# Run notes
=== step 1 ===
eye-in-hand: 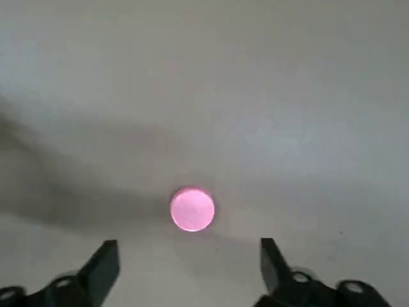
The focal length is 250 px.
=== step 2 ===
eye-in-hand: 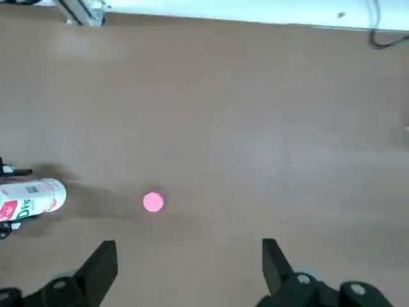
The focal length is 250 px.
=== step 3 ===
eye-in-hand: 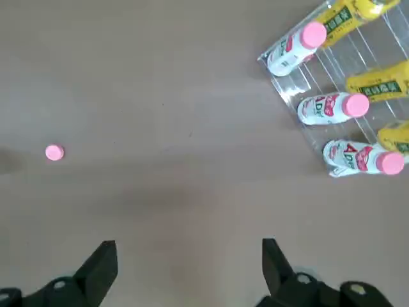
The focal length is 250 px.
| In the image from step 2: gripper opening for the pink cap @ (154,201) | 4.4 cm |
